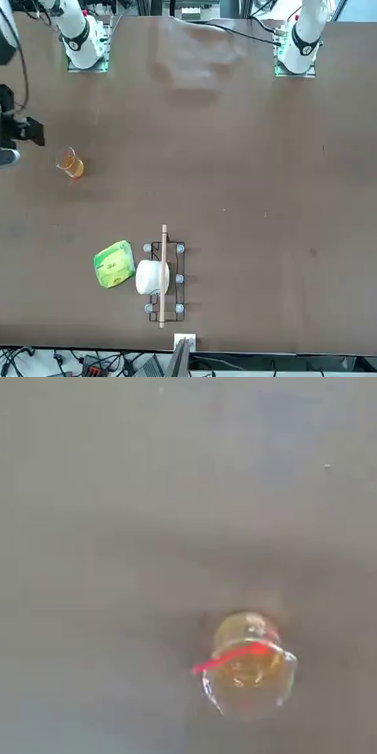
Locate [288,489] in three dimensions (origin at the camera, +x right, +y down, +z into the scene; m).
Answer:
(0.097, -0.073, 0.487)

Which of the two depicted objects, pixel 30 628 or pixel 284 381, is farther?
pixel 30 628

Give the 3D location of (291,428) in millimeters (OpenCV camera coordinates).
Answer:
(97, -128, 476)

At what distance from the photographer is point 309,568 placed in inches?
19.65

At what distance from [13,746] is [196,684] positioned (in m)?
0.22

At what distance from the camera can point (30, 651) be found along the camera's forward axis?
1.818 ft

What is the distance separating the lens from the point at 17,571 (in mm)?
538

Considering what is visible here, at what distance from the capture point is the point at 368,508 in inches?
18.91

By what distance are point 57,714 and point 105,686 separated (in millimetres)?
63

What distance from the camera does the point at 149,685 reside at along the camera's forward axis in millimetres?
546

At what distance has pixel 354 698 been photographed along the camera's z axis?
20.51 inches

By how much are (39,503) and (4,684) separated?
20.0cm

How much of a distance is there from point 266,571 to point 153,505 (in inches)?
5.05

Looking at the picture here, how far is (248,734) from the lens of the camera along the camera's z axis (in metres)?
0.54

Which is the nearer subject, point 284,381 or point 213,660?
point 213,660

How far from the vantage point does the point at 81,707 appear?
56.1cm

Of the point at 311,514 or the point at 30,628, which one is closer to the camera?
the point at 311,514

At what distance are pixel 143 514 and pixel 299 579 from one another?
0.548 ft

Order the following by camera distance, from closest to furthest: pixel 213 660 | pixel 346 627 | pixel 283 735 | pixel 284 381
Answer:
pixel 213 660, pixel 284 381, pixel 346 627, pixel 283 735

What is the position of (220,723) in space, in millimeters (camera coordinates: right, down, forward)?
(36, 174, 545)

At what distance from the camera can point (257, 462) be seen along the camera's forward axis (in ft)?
1.59

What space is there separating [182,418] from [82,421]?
3.62 inches

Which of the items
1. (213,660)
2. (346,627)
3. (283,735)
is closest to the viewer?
(213,660)
